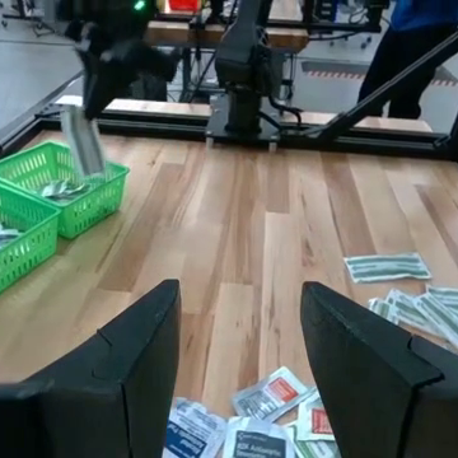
**If the green-and-white strip packet @ x=381, y=267 rolls and bumps the white packet @ x=265, y=400, does the white packet @ x=265, y=400 get pushed right or left as the camera sees it?**
Left

**Suppose the white packet @ x=265, y=400 and the green-and-white strip packet @ x=381, y=267 swapped spots. In the image, which side of the white packet @ x=265, y=400 would the green-and-white strip packet @ x=381, y=267 then be on: right or left?**
Left

